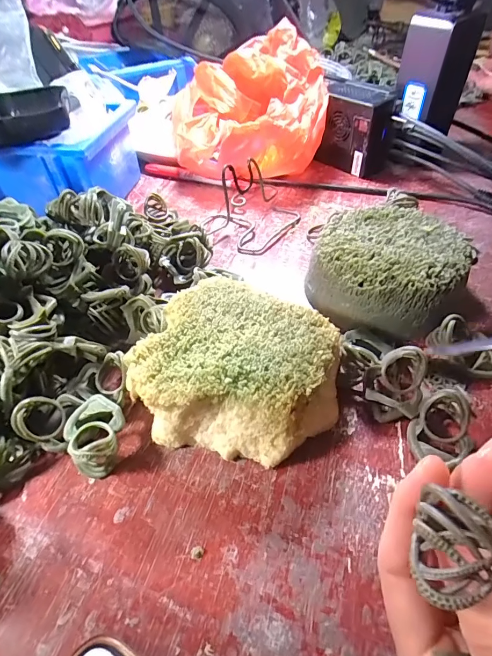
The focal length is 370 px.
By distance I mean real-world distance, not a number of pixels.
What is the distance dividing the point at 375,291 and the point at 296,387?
3.63 inches

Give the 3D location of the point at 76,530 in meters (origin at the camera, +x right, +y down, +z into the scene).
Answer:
(-0.083, 0.100, 0.184)

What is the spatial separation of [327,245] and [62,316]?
184mm

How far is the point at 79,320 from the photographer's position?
9.74 inches

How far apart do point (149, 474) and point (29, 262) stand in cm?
14.4

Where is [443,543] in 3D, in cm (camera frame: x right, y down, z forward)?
(5.1, 5.6, 9.7)

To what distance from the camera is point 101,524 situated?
7.29 inches

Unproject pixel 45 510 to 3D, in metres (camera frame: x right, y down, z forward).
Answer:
(-0.103, 0.094, 0.191)

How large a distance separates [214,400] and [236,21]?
0.688 metres

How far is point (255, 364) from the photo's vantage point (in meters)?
0.195

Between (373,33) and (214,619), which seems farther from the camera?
(373,33)

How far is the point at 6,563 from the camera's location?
176 millimetres

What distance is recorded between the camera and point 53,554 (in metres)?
0.177

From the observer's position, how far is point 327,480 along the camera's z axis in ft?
0.638

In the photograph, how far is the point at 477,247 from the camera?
1.057 ft

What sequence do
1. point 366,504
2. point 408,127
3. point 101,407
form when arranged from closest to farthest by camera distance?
point 366,504
point 101,407
point 408,127

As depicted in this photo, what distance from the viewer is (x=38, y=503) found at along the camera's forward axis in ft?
0.636

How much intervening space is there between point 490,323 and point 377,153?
239 millimetres

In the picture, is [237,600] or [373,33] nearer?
[237,600]

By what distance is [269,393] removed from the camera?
0.185 metres

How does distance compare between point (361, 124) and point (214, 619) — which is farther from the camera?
point (361, 124)

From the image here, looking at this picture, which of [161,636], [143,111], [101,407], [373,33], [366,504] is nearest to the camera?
[161,636]

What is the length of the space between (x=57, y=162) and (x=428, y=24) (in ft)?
1.179
